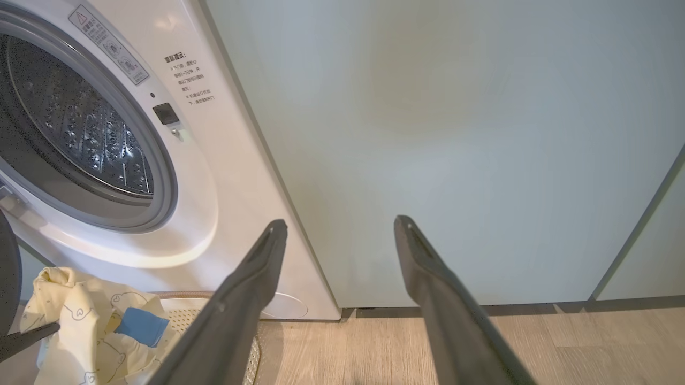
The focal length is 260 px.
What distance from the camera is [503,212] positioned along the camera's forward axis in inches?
12.20

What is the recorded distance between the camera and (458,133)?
0.253 meters

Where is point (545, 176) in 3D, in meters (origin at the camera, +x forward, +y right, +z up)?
(0.274, 0.217, 0.019)

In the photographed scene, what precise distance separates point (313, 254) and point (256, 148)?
0.198m

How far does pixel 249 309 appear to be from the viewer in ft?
0.236

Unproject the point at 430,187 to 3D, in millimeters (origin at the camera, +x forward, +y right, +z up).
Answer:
(297, 100, 7)

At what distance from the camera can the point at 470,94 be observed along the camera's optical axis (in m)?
0.229

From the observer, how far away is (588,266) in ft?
1.178

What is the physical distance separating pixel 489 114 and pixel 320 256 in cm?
28.9

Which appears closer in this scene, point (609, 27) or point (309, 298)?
point (609, 27)

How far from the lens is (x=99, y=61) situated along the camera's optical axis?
10.14 inches

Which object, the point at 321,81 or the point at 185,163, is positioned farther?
the point at 185,163

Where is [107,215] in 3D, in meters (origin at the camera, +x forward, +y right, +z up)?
(0.441, -0.414, -0.038)

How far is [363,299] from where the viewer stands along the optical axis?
467 mm

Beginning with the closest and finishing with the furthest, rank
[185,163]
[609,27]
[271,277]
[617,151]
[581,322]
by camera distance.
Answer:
[271,277] < [609,27] < [617,151] < [185,163] < [581,322]

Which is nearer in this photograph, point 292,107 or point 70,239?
point 292,107

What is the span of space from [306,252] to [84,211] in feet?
1.316

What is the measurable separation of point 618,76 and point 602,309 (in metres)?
0.479

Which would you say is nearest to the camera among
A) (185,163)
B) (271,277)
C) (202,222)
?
(271,277)

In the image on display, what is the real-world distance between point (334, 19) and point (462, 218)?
10.19 inches

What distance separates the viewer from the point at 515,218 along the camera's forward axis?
315mm

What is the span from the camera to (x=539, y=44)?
0.653 feet

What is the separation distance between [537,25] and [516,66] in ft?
0.101
